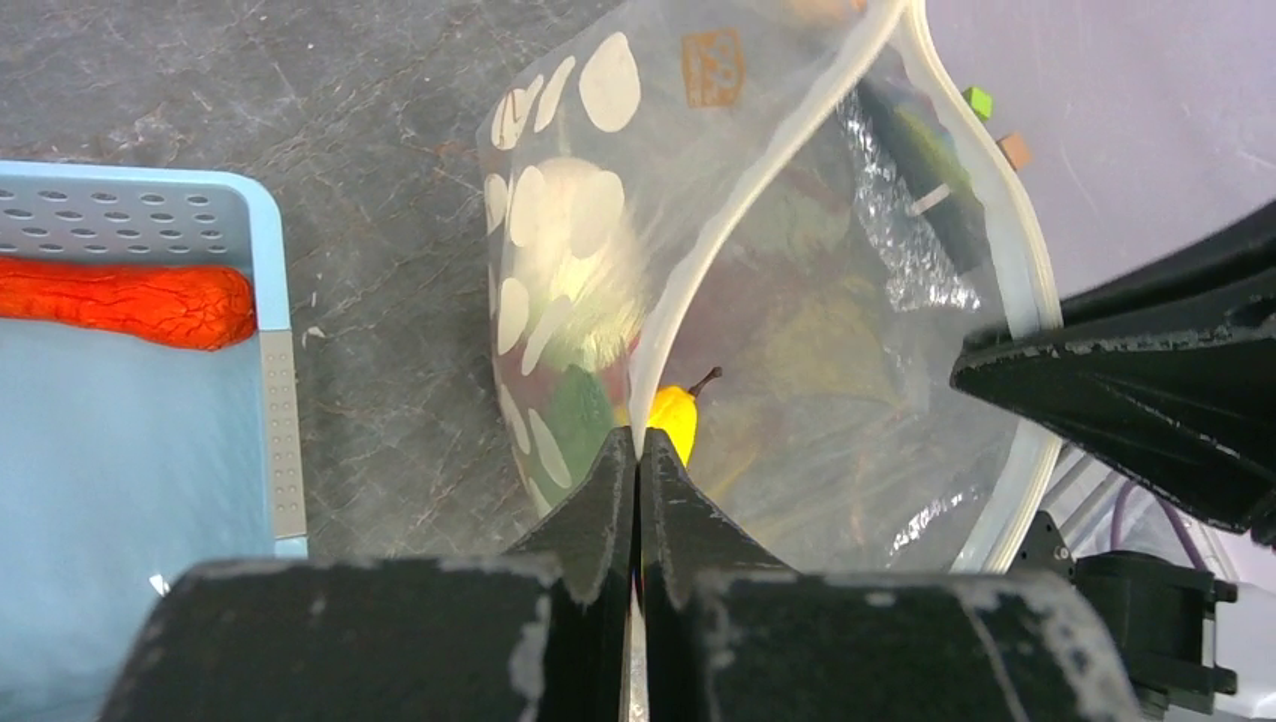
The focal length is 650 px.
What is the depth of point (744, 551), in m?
0.081
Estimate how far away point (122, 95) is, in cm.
31.7
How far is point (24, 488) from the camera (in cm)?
26.9
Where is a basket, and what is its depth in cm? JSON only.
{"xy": [279, 420], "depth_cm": 24.3}
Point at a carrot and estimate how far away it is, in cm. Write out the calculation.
Position in the image: (128, 301)
Edge pixels: (126, 333), (129, 265)
Apparent size = sqrt((129 - 126)**2 + (333 - 265)**2) = 68 px
Real size ~ 3.0 cm
Depth = focal length * real size / apparent size = 650 * 3.0 / 68 = 28.7 cm
